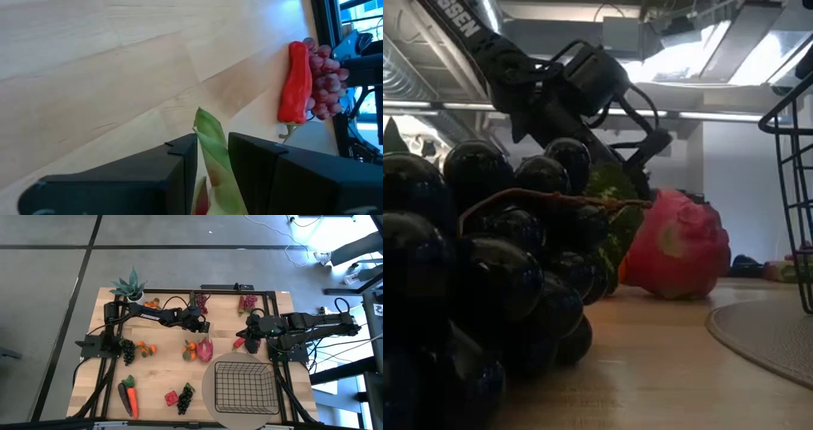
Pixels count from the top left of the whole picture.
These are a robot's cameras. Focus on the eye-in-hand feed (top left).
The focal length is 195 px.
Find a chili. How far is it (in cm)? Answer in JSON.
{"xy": [294, 83], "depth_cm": 26.7}
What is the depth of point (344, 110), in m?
0.392
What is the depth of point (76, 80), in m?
0.111
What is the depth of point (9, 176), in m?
0.091
